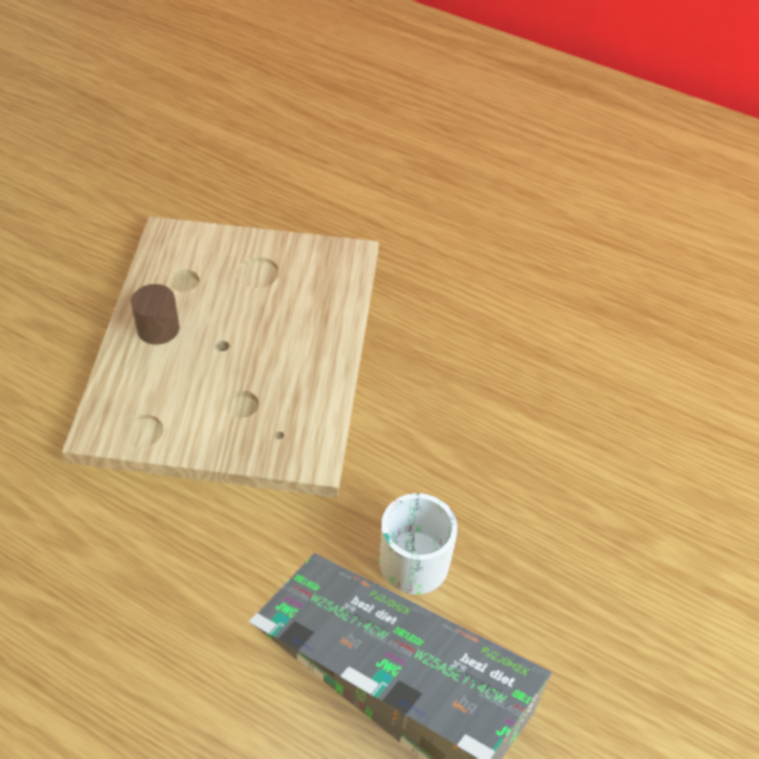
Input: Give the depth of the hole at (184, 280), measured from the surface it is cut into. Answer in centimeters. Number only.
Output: 0.7
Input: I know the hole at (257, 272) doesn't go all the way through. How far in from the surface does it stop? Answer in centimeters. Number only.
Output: 0.5
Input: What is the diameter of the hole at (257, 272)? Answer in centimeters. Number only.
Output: 2.9
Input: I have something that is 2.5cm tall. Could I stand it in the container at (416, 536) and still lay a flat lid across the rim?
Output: yes
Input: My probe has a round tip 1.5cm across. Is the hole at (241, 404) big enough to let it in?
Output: yes
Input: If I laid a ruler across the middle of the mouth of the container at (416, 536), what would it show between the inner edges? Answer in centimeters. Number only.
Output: 3.5
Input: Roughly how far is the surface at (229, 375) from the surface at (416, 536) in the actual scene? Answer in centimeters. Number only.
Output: 15.7
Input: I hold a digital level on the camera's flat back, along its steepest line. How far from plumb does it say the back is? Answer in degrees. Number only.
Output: 52
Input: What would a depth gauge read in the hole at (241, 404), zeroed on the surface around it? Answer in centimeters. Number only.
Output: 0.7
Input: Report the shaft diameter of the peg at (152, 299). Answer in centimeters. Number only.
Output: 2.8
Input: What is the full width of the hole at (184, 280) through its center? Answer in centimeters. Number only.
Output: 2.1
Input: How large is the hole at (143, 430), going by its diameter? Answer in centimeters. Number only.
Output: 2.4
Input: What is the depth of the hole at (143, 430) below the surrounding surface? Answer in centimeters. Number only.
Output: 0.5
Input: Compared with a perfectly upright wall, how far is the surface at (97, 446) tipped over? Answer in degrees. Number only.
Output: 90
